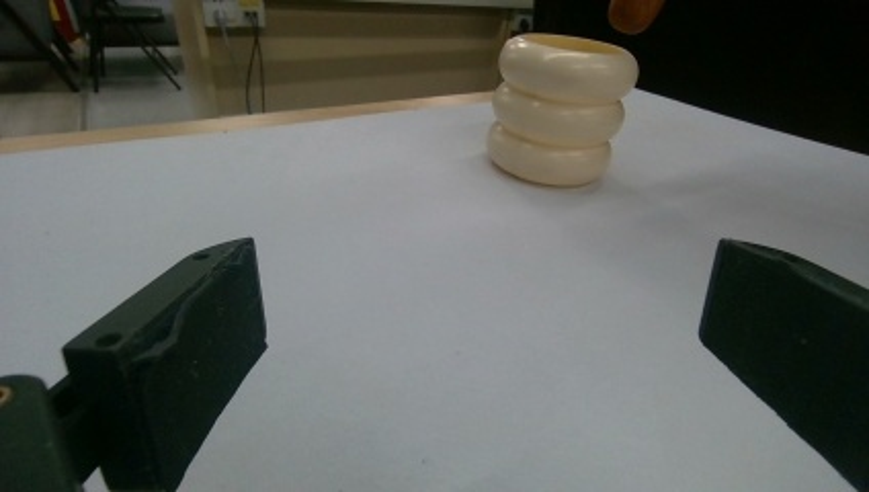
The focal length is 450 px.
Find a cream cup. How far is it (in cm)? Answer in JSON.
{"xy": [566, 68], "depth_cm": 30.5}
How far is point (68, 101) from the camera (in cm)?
243.8
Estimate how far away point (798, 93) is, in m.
0.74
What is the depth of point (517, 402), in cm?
18.0
